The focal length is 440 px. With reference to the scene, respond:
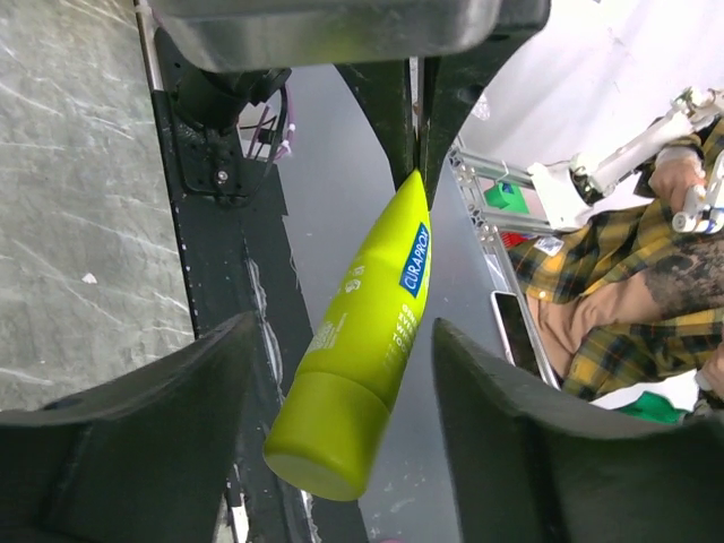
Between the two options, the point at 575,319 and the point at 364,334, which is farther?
the point at 575,319

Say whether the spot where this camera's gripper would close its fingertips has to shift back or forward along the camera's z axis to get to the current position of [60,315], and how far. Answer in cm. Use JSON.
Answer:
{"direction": "forward", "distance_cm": 16.8}

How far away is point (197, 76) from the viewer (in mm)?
406

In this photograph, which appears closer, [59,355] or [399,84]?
[399,84]

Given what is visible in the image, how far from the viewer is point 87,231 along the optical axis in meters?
0.351

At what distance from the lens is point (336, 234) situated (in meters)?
0.527

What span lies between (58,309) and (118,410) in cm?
30.5

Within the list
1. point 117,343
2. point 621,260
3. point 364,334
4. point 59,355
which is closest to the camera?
point 364,334

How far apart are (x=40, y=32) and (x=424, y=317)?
0.494m

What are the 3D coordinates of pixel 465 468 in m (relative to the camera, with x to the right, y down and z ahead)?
(0.023, 0.043, 0.098)

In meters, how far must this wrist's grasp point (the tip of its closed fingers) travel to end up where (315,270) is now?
0.339

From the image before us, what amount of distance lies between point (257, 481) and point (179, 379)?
312 millimetres

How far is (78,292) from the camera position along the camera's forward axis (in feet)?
1.085

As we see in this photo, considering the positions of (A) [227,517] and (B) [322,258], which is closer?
(A) [227,517]

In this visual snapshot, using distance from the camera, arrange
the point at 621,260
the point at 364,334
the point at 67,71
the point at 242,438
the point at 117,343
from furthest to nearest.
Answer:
the point at 621,260
the point at 67,71
the point at 242,438
the point at 117,343
the point at 364,334

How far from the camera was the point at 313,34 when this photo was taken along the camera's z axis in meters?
0.052

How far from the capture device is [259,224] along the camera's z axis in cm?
46.0

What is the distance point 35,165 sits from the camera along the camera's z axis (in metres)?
0.344

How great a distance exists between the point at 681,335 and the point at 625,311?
0.106m

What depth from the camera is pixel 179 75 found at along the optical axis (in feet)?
1.478

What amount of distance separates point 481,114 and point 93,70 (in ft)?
1.905

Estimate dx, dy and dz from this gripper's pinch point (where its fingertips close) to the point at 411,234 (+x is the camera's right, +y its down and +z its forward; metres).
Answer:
(0.023, -0.031, 0.003)

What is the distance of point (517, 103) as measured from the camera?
133.6cm

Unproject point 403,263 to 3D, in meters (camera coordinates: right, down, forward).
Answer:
(0.014, -0.004, 0.144)

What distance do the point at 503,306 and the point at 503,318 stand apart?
2.4 cm

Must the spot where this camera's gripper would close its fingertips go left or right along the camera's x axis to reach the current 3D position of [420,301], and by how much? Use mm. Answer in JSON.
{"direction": "right", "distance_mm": 25}

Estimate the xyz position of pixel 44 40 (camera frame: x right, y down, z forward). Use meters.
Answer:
(-0.280, -0.208, 0.388)
